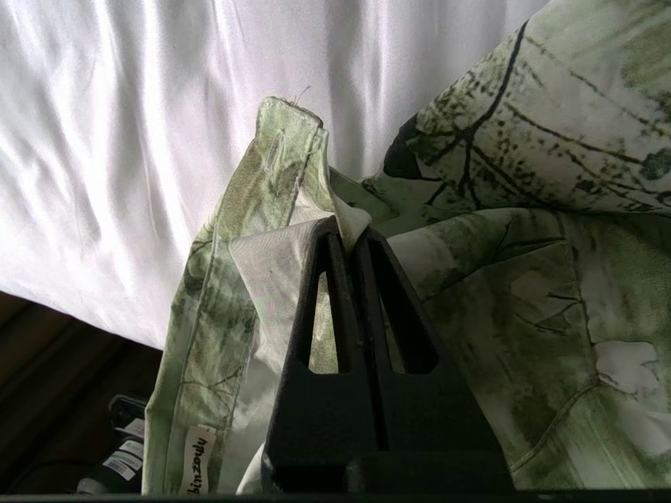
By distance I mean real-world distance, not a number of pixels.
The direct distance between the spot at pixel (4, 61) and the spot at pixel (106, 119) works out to 8 cm.
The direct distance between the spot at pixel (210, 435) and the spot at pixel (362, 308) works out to 17 cm.
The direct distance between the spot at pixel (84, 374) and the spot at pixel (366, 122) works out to 151 cm.
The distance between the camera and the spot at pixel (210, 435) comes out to 23 cm.
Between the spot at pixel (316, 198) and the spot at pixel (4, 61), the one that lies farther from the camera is the spot at pixel (4, 61).
